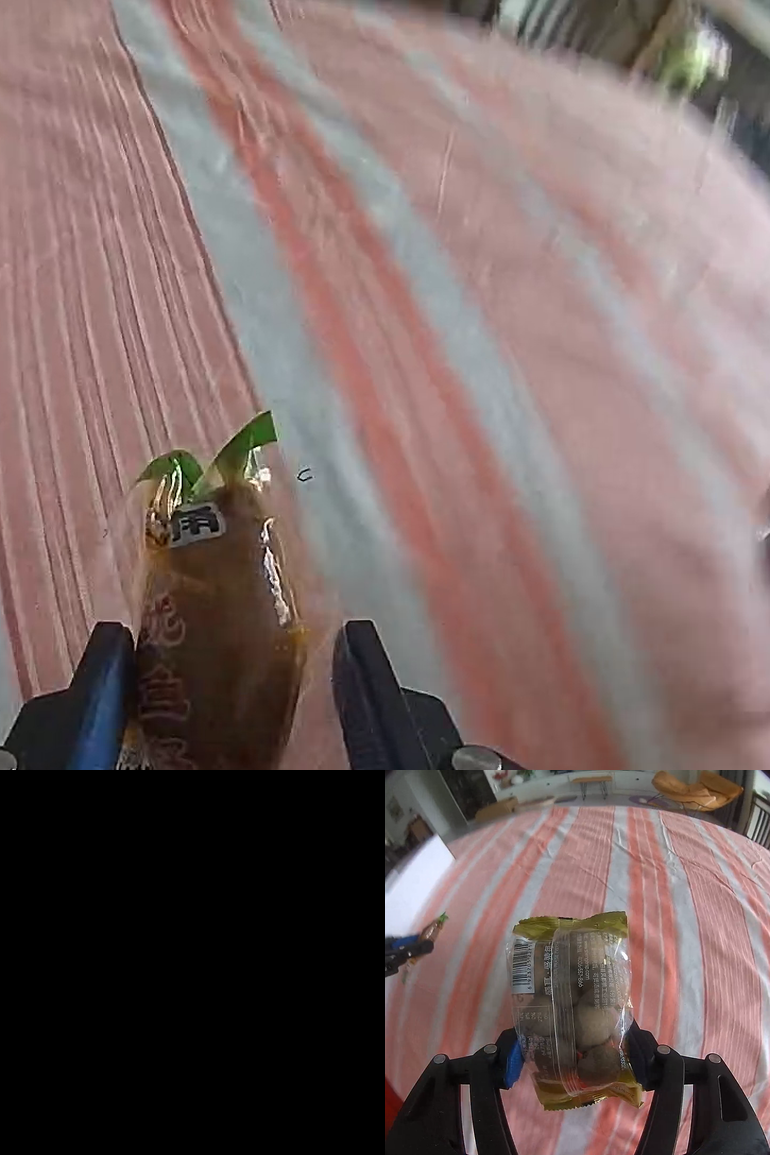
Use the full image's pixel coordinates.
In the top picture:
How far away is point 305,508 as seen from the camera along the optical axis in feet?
0.627

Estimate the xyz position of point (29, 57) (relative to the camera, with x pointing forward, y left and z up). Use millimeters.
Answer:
(283, 175, 184)

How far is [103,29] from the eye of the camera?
0.321m

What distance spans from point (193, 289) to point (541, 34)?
234.7 cm

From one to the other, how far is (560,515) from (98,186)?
0.219 metres

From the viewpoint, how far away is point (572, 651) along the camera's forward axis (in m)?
0.202

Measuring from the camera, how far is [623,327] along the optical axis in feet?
1.077

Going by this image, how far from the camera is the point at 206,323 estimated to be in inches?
8.56

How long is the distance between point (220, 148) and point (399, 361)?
132 millimetres

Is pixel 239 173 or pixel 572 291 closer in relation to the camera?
pixel 239 173

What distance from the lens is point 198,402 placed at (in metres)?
0.197

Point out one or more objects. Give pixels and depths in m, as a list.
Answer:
- striped cloth (32, 297): 0.195 m
- slim squid snack packet (222, 698): 0.107 m

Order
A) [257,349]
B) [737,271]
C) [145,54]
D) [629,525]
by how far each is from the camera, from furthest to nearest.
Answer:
[737,271] > [145,54] > [629,525] > [257,349]

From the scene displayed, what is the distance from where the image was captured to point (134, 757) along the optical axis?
0.099 metres

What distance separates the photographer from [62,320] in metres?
0.194

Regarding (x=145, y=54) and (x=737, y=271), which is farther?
(x=737, y=271)

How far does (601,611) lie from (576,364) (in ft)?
0.377

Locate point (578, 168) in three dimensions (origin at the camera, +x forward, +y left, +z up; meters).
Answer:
(0.433, -0.141, 0.152)
